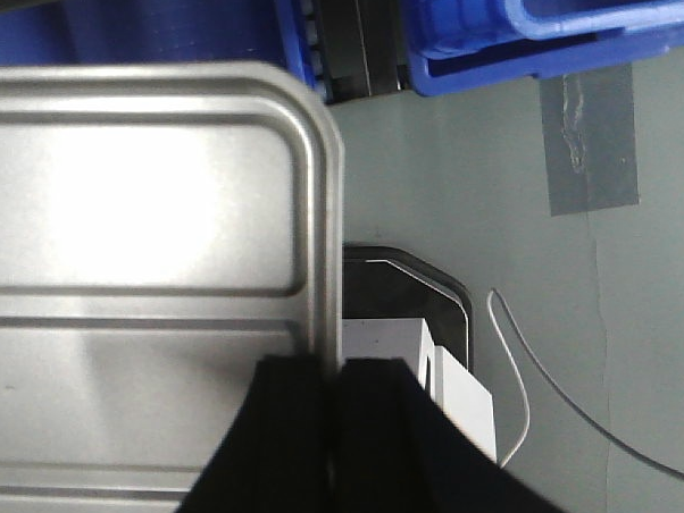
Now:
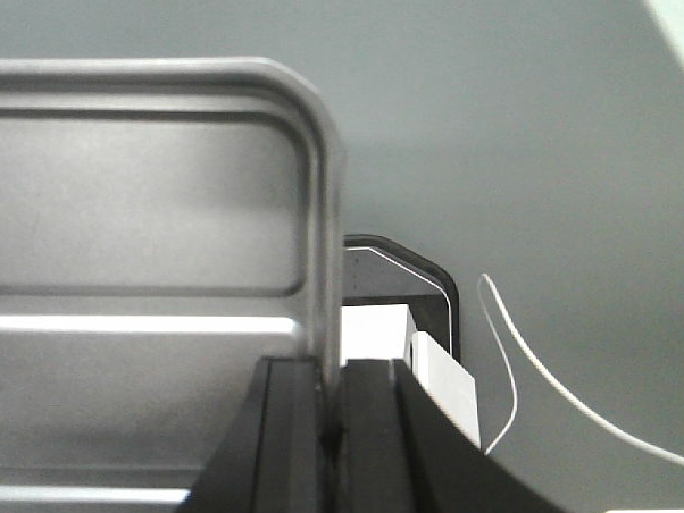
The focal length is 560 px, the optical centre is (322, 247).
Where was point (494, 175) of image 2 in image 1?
[514, 190]
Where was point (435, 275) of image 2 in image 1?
[451, 288]
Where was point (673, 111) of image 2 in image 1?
out of view
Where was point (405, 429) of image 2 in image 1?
on the gripper
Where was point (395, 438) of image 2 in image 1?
on the gripper
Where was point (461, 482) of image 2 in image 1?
on the gripper
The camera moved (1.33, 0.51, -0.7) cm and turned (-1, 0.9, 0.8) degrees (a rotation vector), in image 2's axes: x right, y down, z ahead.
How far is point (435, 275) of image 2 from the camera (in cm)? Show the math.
In image 1: (451, 288)
Lens distortion: small
With the camera's turn undone = (451, 288) rotated by (1, -0.9, -0.8) degrees = (442, 276)
Disparity in x = 442 − 435 = 7 px, too small to triangulate
Depth ≈ 95.2 cm
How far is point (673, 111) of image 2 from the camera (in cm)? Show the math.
In image 1: out of view, so can't triangulate
Depth ≈ 94.8 cm
